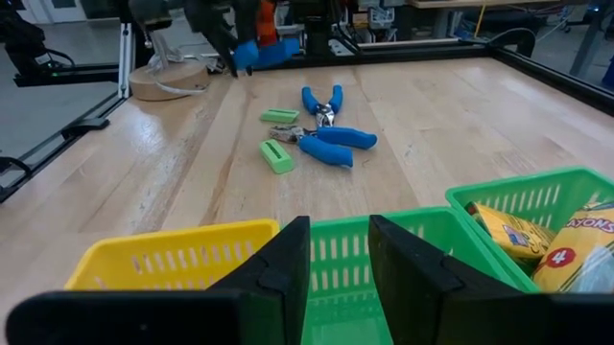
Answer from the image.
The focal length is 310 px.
If the arm jogs its gripper a bit to the left in the camera image, does that move it toward or away from the eraser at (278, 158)?

Toward

Suppose two copies of the yellow bin at (165, 260) slid sideways at the same speed in opposite directions. Which way, left or right, is the one that exits the photo first going?

Left

Suppose the picture were reflected as in a mirror. Where would the eraser sit relative to the gripper, right or left?

Right

If this photo were flipped top to bottom, which half would the part of the yellow bin at (165, 260) appear in, left or right?

Left

